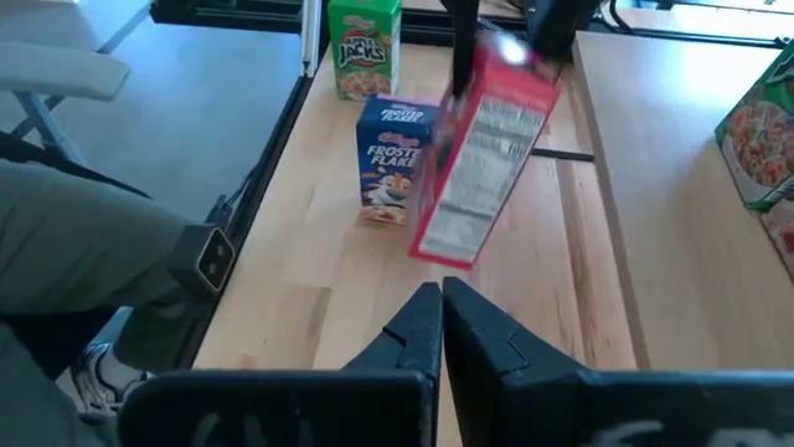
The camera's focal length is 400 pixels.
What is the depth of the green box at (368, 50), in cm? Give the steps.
True size ≈ 7.8 cm
Opposite edges: (333, 50), (398, 50)
Size in the image = 398 − 333 = 65 px
Depth = focal length × true size / size in the image = 400 × 7.8 / 65 = 48.0 cm
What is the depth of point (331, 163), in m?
0.458
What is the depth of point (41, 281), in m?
0.570
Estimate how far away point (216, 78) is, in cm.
180.4
